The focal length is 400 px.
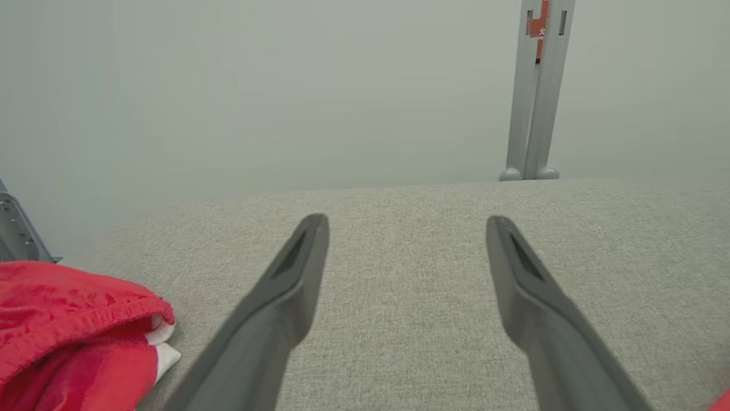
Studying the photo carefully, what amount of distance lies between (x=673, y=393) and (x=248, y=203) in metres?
0.37

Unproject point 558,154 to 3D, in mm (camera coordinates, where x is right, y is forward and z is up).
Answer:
(344, 673, 92)

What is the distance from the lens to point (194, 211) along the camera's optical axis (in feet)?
1.33

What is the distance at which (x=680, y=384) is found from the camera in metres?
0.18

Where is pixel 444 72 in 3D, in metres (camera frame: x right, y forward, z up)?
(0.128, 0.616, 0.211)

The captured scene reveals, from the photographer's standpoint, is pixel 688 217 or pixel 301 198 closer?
pixel 688 217

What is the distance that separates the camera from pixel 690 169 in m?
0.66

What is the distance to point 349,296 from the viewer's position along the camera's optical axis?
26.3 centimetres

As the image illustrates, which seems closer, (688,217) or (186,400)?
(186,400)

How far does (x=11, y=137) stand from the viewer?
0.73 meters

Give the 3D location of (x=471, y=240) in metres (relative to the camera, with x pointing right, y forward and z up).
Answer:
(0.084, 0.302, -0.028)

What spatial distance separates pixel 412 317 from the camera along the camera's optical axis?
9.49 inches

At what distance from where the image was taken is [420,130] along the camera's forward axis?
66.8 cm

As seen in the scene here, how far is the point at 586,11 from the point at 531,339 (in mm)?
645

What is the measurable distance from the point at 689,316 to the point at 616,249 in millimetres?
68

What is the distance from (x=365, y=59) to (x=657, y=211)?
17.95 inches

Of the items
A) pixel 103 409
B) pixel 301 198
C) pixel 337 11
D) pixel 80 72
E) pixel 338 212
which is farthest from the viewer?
pixel 80 72

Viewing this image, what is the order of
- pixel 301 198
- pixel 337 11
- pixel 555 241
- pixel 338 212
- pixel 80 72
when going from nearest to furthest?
pixel 555 241
pixel 338 212
pixel 301 198
pixel 337 11
pixel 80 72

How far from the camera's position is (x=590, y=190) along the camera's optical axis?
14.25 inches

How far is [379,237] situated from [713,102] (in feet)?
2.19

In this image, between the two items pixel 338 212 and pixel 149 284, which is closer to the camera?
pixel 149 284

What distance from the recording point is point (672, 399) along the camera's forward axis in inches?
6.96

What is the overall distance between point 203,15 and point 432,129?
15.54 inches
